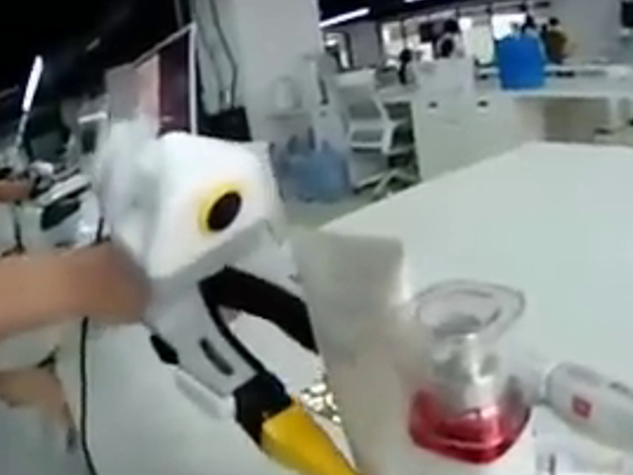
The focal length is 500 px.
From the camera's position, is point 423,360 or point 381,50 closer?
point 423,360

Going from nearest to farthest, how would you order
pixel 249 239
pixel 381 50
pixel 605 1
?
pixel 249 239 < pixel 605 1 < pixel 381 50

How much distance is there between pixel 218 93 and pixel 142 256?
4.86 m

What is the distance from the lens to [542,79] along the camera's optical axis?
2741 mm

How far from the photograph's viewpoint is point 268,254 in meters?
0.28

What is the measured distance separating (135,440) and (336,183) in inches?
135.05

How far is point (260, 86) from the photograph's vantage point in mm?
4661

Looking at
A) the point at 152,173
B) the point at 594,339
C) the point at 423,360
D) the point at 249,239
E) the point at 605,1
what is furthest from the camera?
the point at 605,1

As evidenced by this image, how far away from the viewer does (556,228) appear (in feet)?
2.01

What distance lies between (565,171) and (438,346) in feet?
2.83

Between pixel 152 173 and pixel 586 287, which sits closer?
pixel 152 173

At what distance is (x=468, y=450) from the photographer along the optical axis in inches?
5.64

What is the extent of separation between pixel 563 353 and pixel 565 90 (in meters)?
2.56

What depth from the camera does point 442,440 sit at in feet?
0.49

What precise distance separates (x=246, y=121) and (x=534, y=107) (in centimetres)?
276.6

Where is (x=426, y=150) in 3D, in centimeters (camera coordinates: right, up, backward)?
(70.0, 58.1, -317.0)

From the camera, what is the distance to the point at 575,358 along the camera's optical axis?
349mm

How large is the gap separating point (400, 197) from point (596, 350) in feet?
1.97

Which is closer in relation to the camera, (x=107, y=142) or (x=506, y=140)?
(x=107, y=142)

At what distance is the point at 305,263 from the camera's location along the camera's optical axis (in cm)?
19.5

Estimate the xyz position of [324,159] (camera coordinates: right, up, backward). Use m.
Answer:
(0.050, 0.591, -3.762)

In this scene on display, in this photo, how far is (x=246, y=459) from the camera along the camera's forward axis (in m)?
0.35

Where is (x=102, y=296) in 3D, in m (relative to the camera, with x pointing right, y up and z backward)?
(-0.122, -0.029, -0.260)
